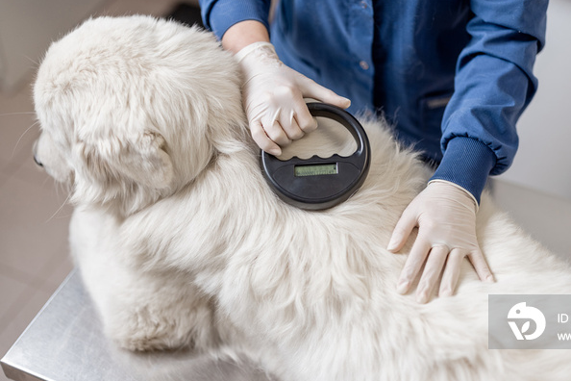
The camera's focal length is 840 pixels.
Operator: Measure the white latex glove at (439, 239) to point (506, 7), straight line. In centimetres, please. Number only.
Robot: 36.1
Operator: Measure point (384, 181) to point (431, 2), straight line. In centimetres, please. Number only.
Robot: 30.5
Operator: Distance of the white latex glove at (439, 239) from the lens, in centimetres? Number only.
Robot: 111.3
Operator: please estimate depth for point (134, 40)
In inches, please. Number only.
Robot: 42.6
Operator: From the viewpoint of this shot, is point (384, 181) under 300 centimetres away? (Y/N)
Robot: Y
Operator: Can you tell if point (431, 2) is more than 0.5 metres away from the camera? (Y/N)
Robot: Y
